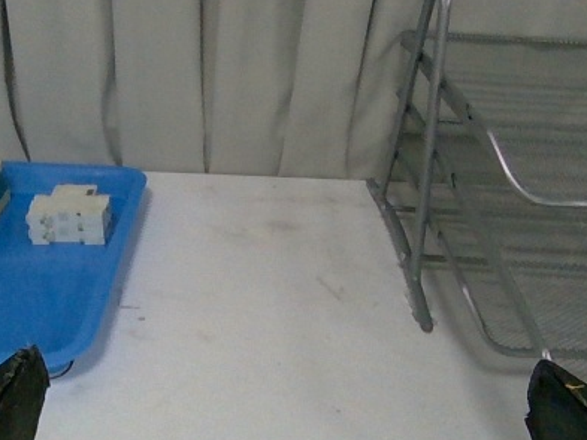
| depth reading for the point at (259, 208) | 68.6 cm. |
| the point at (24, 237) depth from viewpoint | 58.7 cm. |
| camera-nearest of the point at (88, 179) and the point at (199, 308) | The point at (199, 308). |
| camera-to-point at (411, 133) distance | 71.7 cm. |
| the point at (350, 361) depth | 48.4 cm. |
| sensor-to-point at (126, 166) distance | 73.4 cm. |
